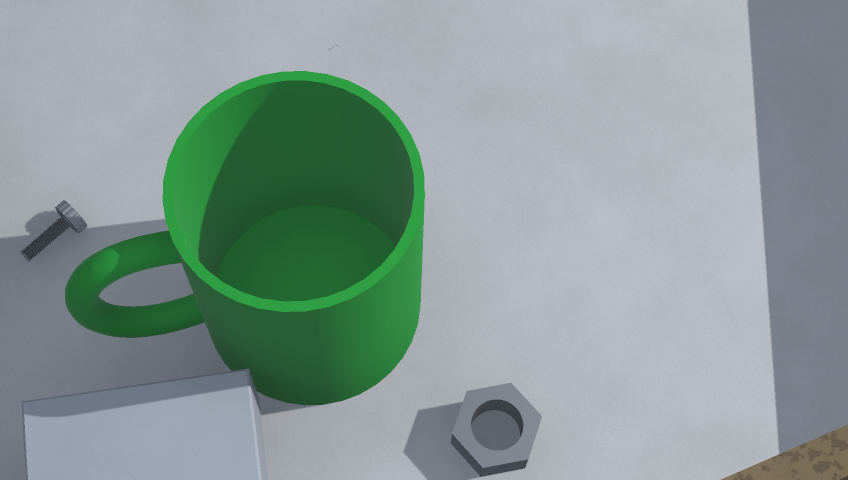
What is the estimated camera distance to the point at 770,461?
0.362 metres

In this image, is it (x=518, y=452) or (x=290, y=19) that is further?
(x=290, y=19)

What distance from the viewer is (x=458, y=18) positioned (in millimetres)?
543

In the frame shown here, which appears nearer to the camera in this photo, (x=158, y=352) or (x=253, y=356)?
(x=253, y=356)

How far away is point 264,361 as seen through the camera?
17.68 inches

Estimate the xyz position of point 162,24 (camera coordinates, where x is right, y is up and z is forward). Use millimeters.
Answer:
(-95, 79, 541)

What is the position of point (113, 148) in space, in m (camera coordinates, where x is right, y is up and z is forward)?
(-0.110, 0.032, 0.522)

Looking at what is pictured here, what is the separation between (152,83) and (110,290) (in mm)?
79

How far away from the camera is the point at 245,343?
0.438 metres

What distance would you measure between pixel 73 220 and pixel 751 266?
0.232 m

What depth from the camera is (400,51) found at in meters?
0.538

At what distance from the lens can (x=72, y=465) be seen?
445mm

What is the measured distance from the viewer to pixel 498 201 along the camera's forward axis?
1.697 ft

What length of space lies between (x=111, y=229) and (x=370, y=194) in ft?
0.310

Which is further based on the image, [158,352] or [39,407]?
[158,352]

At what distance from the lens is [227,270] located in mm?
502

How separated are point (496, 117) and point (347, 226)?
0.224 ft
